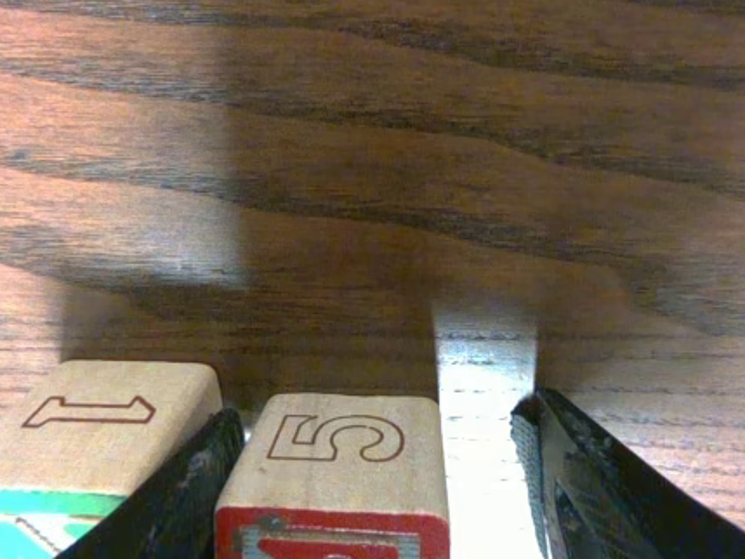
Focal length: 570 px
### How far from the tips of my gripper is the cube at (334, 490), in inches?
0.9 inches

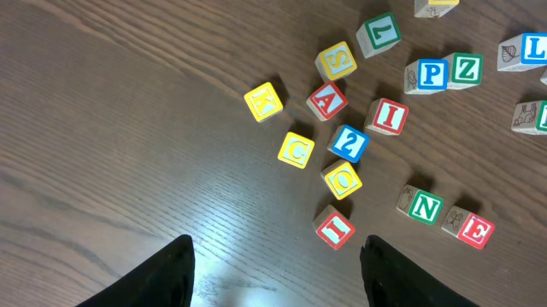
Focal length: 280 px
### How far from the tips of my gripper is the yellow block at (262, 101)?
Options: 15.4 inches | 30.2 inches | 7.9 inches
7.9 inches

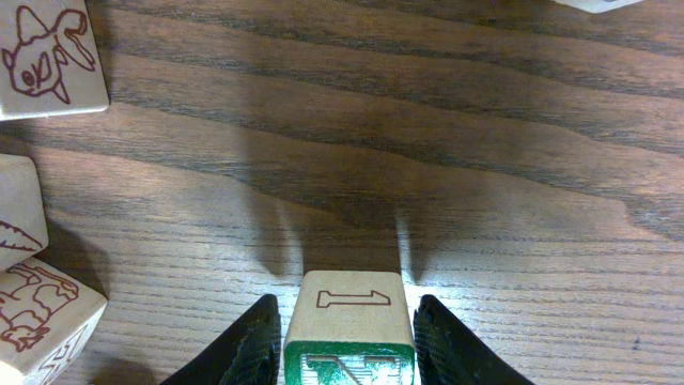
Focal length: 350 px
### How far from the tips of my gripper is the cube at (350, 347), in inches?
0.8 inches

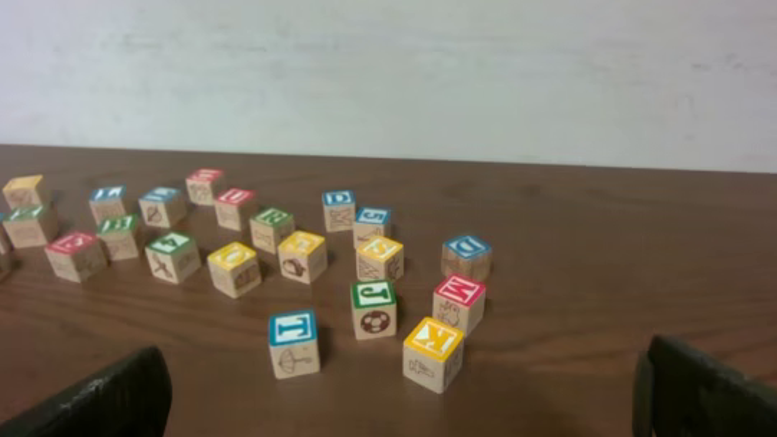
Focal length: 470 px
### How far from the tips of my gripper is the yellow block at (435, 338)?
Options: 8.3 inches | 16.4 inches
8.3 inches

